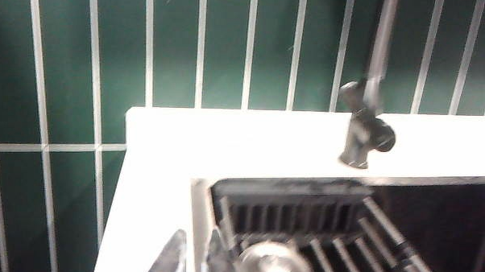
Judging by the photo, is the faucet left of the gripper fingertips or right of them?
Right

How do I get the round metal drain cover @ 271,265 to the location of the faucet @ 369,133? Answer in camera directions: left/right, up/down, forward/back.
Right: 139mm, up: 143mm, forward: 70mm

